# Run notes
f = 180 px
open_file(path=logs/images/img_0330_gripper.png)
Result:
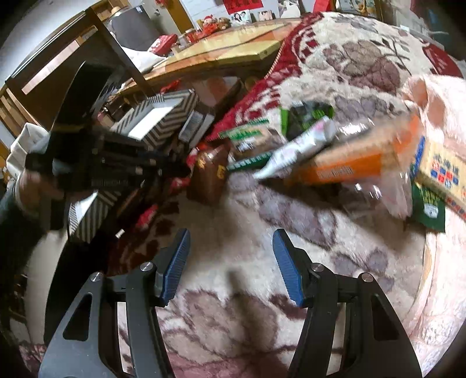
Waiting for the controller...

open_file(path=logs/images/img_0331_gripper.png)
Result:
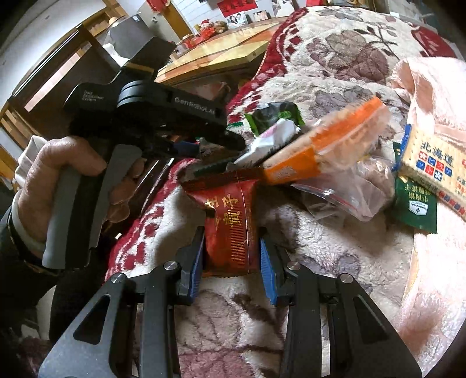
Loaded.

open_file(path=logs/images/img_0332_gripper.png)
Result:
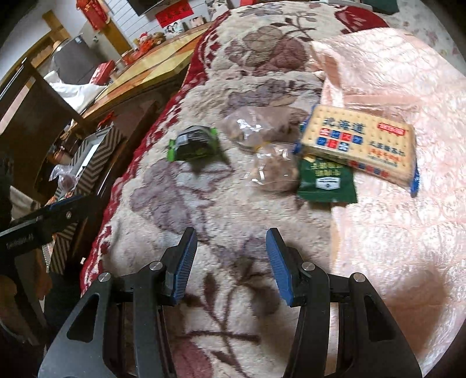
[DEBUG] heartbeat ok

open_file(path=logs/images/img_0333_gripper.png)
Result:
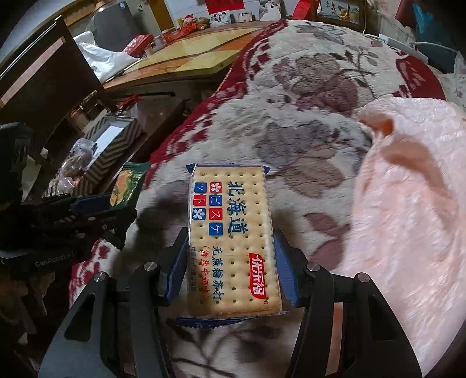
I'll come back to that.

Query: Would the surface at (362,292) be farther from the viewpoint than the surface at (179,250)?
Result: No
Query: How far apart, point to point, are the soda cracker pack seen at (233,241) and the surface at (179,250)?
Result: About 3.4 centimeters
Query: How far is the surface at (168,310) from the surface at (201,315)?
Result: About 9.9 centimeters
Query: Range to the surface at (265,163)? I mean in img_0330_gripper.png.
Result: About 18.3 centimeters
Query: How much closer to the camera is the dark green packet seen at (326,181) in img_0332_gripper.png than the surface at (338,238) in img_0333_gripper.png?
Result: 2.1 centimeters
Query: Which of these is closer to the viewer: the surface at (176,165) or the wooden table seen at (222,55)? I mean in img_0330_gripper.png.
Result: The surface at (176,165)
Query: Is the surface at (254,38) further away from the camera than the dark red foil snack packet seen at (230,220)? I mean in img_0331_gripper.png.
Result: Yes
